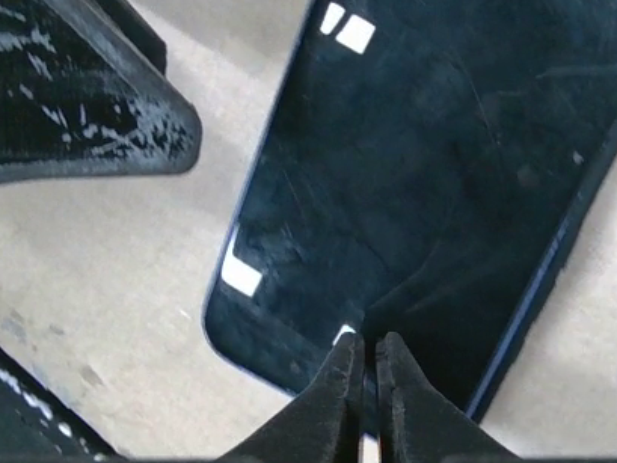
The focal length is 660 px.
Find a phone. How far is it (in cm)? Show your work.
Position in the image: (495, 18)
Edge pixels: (299, 43), (595, 190)
Size in the image = √((595 - 299)² + (190 - 43)²) = 330 px
True size ≈ 7.4 cm
Distance from the camera = focal length × true size / size in the image = 660 × 7.4 / 330 = 14.8 cm
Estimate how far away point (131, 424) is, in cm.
21.9
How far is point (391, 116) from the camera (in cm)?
14.7
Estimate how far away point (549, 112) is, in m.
0.14
